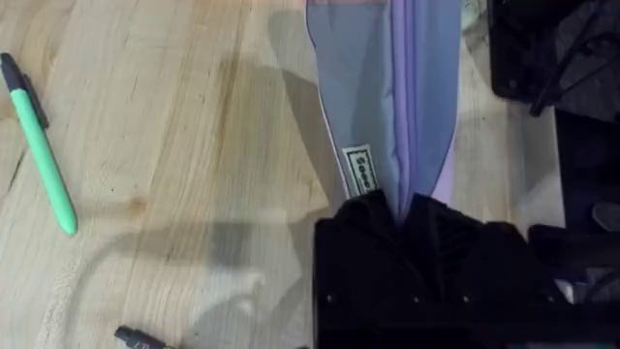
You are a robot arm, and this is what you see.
how far past the spot at pixel (336, 281) is the spot at pixel (78, 27), depth-wise about 0.154 meters
From where this photo was taken, how far away is the spot at pixel (192, 209)? about 0.264 meters
Can you see whether the spot at pixel (142, 221) or the spot at pixel (512, 309) is farther from the camera? the spot at pixel (142, 221)
What is the true 3D distance from the spot at pixel (336, 281) to the spot at pixel (78, 27)? about 0.295 meters
How far off is the spot at pixel (260, 123) from whoever took this picture? about 0.292 meters
Camera distance of the spot at pixel (256, 257)? about 0.264 meters
